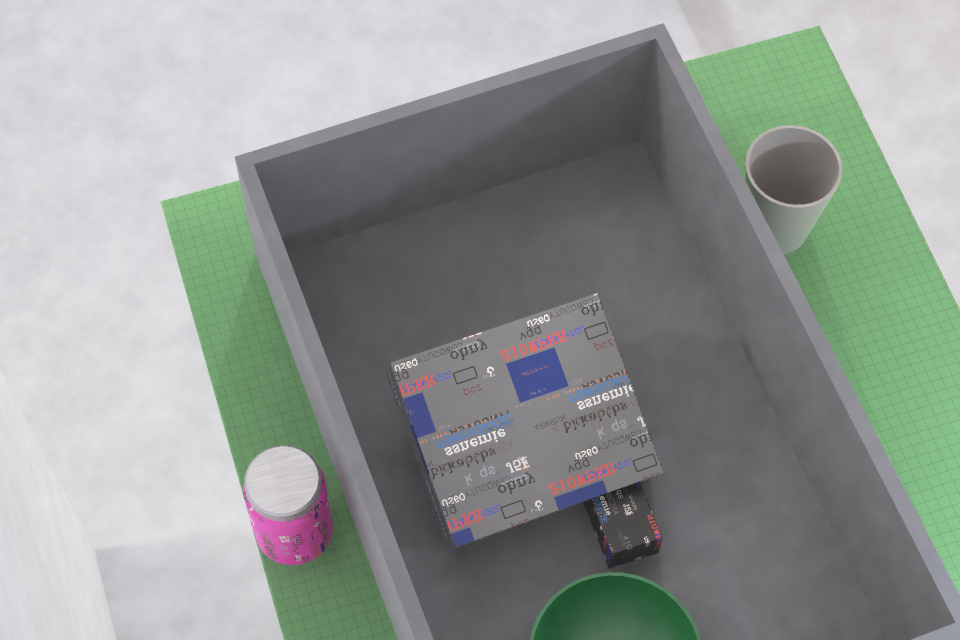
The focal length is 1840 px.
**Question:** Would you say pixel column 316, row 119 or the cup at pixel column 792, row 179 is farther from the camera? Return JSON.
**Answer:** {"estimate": "pixel column 316, row 119"}

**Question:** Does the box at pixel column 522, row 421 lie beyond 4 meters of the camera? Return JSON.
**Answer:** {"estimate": false}

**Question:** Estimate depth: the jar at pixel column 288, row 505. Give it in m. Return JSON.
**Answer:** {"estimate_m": 1.48}

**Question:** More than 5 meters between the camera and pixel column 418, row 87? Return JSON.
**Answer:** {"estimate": false}

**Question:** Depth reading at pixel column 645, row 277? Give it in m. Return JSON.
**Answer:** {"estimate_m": 1.71}

